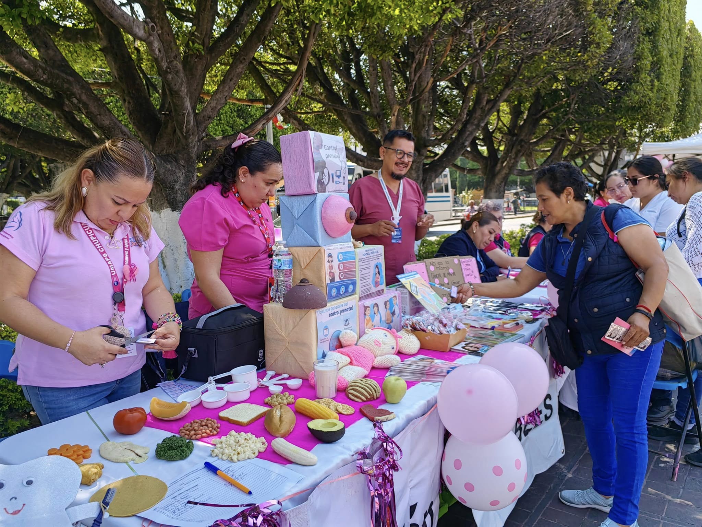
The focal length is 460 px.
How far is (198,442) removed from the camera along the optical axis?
1.51m

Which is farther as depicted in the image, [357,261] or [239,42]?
[239,42]

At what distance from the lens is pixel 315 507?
4.26ft

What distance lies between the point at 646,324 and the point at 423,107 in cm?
633

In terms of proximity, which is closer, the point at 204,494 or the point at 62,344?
the point at 204,494

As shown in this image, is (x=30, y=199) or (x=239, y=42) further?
(x=239, y=42)

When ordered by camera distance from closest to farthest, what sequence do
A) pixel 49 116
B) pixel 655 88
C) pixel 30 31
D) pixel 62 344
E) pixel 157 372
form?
pixel 62 344 < pixel 157 372 < pixel 30 31 < pixel 655 88 < pixel 49 116

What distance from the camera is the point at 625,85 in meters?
9.88

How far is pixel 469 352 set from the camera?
2467mm

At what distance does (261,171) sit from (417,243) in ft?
26.2

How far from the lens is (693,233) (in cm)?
351

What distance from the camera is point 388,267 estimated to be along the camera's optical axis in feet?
11.1

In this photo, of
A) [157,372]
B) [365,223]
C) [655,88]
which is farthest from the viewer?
[655,88]

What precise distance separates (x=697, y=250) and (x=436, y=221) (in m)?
25.1

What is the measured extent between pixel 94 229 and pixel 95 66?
8271 mm

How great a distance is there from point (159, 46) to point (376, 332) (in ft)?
11.8

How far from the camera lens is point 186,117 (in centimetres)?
494

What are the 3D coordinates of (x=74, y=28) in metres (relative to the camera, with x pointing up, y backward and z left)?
(2.94, -5.77, 3.46)

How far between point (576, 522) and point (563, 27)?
7203 millimetres

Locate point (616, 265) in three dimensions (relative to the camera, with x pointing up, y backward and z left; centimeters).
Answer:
(-1, -229, -132)

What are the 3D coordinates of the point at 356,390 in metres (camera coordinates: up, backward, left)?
(-0.51, -1.84, -0.02)

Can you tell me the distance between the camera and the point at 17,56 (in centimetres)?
418

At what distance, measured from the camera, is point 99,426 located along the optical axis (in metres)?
1.61
